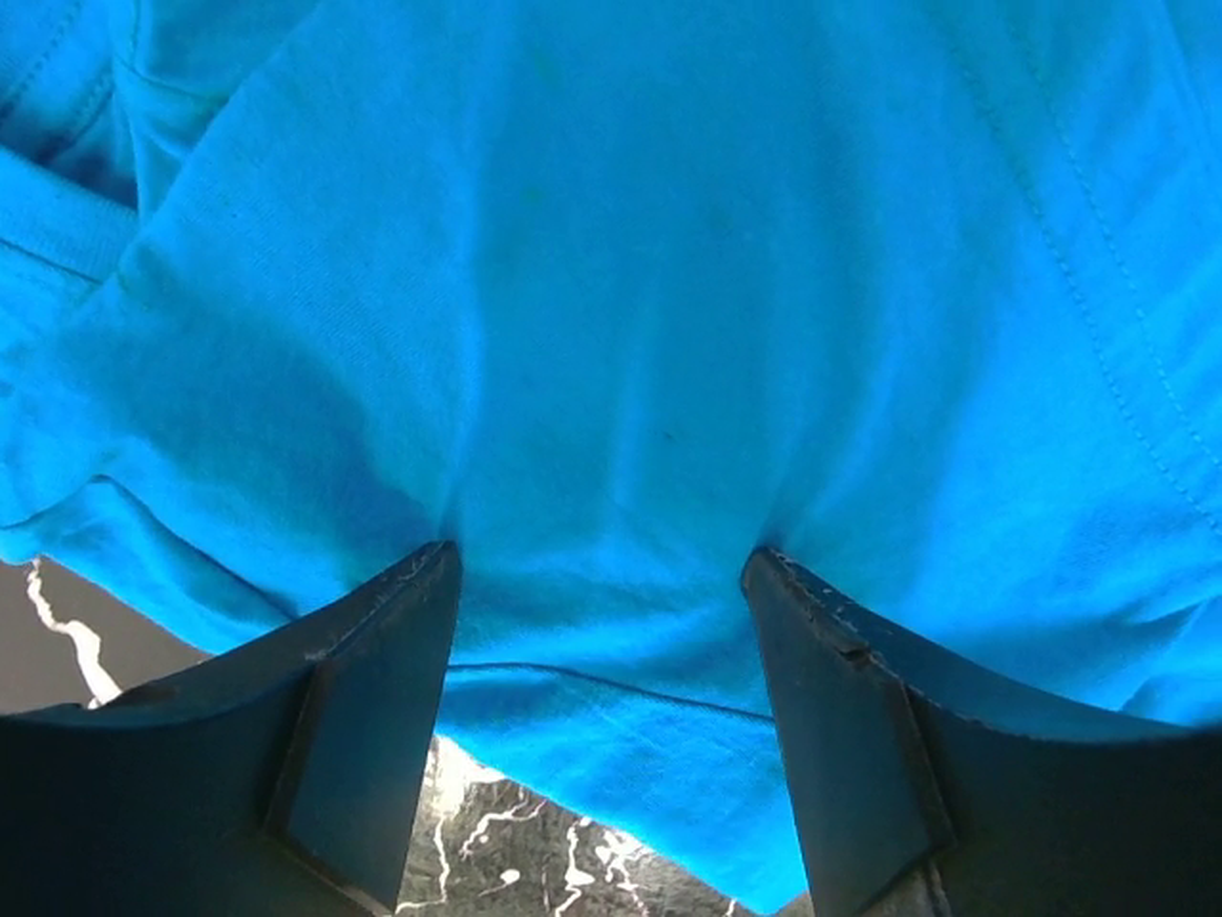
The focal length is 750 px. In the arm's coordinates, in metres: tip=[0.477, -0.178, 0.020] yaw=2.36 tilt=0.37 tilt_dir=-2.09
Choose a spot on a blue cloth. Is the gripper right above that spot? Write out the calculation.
Blue cloth: at (617, 297)
Where the gripper would land: (604, 562)
Error right in the picture ≈ 0.001 m
Error up in the picture ≈ 0.053 m
Picture right, in the arm's axes = (cos(yaw), sin(yaw)) = (cos(2.36), sin(2.36)) = (-0.710, 0.704)
Picture up, in the arm's axes = (-sin(yaw), cos(yaw)) = (-0.704, -0.710)
Move = error right · picture right + error up · picture up = 0.001 · (-0.710, 0.704) + 0.053 · (-0.704, -0.710) = (-0.038, -0.037) m
New position = tip + move = (0.477, -0.178) + (-0.038, -0.037) = (0.439, -0.215) m
Length of the move = √((-0.038)² + (-0.037)²) = 0.053 m
Lined up (within 0.02 m)? 0.053 ≥ 0.02, so no
